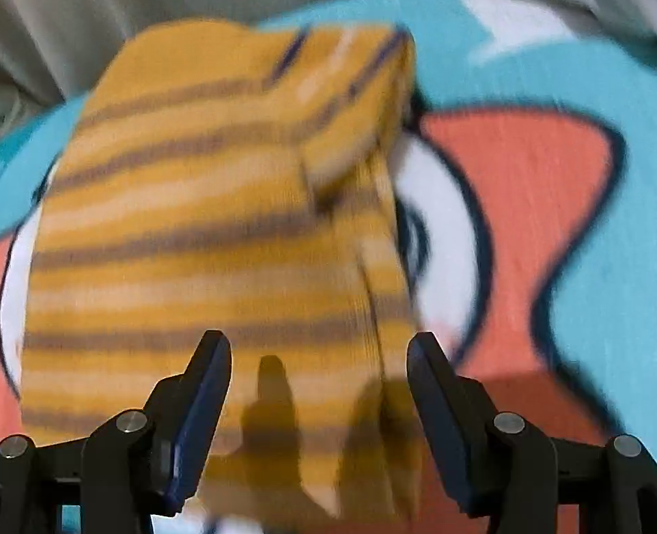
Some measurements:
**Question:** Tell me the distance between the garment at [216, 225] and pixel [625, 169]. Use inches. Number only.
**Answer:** 7.9

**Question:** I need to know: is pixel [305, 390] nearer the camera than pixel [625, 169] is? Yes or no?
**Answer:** Yes.

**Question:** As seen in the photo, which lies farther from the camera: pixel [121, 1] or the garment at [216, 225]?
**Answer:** pixel [121, 1]

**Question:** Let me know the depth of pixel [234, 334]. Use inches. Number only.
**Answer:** 6.1

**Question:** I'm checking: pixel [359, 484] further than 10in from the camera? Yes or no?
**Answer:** No.

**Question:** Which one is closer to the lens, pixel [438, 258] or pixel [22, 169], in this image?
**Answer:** pixel [438, 258]

